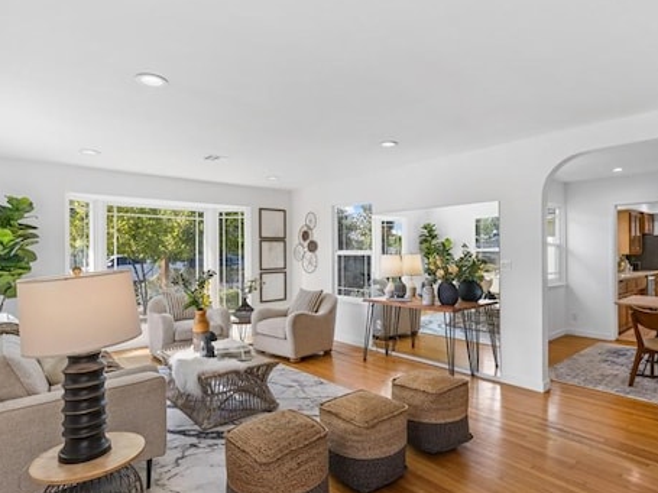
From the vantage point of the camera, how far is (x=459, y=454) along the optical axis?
2774 millimetres

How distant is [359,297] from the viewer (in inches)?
241

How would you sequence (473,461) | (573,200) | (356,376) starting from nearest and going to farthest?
(473,461), (356,376), (573,200)

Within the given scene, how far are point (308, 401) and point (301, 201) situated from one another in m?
3.84

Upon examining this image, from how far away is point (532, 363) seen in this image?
4006 mm

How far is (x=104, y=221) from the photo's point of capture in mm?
5794

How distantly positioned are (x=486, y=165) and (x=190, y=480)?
12.5 ft

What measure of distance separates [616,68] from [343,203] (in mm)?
4022

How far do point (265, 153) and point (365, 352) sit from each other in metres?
2.70

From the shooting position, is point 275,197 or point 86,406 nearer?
point 86,406

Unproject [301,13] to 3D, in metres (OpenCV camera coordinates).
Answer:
(-0.12, -1.04, 1.92)

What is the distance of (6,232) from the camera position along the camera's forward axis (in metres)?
4.20

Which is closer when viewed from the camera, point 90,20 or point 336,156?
point 90,20

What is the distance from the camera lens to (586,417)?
3.30m

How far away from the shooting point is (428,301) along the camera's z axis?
4.77 meters

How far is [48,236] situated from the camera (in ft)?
16.7

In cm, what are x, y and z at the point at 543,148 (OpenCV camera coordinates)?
(200, -91, 390)

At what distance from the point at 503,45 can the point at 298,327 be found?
3.79 meters

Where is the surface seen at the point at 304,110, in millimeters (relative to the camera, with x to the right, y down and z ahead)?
(-179, -1020, 3222)

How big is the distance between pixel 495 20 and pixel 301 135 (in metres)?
2.18

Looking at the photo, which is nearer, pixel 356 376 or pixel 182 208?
pixel 356 376

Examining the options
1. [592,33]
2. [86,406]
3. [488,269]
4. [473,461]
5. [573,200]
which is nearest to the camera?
[86,406]

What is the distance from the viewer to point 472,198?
179 inches
